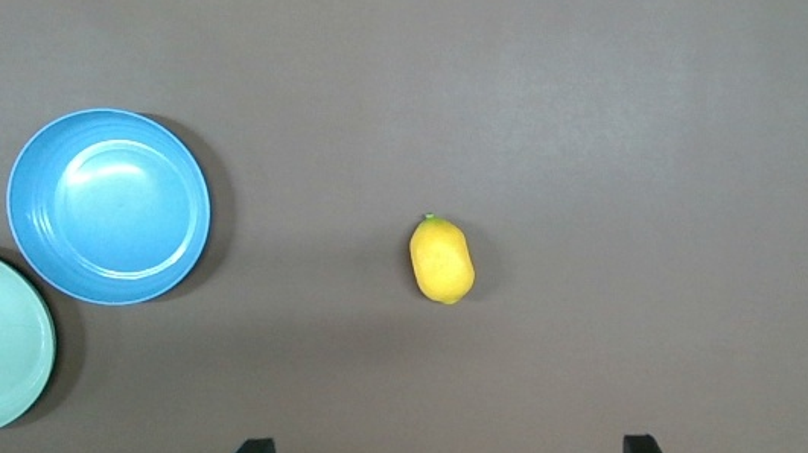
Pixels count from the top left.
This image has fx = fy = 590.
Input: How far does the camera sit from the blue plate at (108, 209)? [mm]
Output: 602
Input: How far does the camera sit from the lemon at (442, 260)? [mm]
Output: 565
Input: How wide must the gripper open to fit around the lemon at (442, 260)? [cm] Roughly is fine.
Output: 6
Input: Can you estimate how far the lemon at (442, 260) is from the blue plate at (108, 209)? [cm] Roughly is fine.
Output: 35
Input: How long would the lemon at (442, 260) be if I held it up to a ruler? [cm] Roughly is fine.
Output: 9
